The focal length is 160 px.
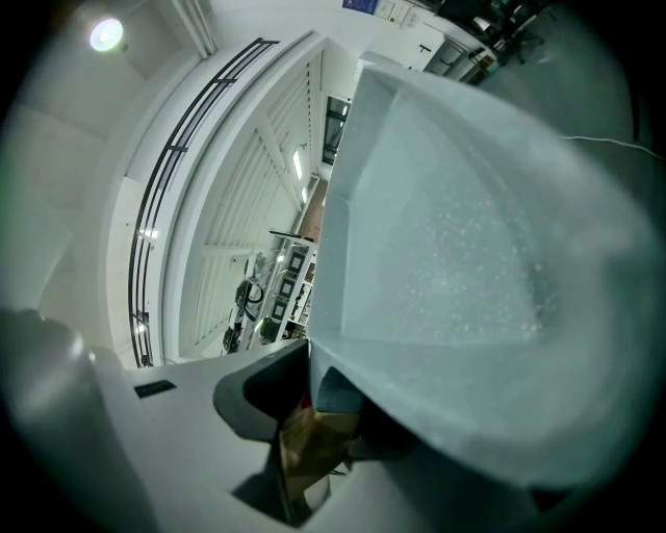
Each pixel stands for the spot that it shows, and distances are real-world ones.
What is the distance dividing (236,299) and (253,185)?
2.196 meters

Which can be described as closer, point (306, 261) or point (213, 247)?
point (306, 261)

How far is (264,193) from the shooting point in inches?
127.73

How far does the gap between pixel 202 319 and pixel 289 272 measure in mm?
2311

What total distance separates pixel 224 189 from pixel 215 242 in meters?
0.846

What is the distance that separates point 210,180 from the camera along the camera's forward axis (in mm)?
1312

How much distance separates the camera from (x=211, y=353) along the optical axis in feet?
8.373

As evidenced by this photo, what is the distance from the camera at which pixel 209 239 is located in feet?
6.601

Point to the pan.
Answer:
(468, 240)

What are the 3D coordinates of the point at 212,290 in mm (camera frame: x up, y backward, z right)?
(-494, -2604, -2325)

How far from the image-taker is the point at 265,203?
3.553 metres

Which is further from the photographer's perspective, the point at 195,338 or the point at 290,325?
the point at 290,325

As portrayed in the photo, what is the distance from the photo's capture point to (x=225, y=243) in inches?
98.68

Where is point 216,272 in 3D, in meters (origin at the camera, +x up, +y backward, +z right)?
(-0.126, -2.562, -2.168)

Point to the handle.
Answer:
(310, 438)

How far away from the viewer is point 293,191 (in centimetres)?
454.0

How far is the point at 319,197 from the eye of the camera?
5.168m

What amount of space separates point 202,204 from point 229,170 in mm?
530
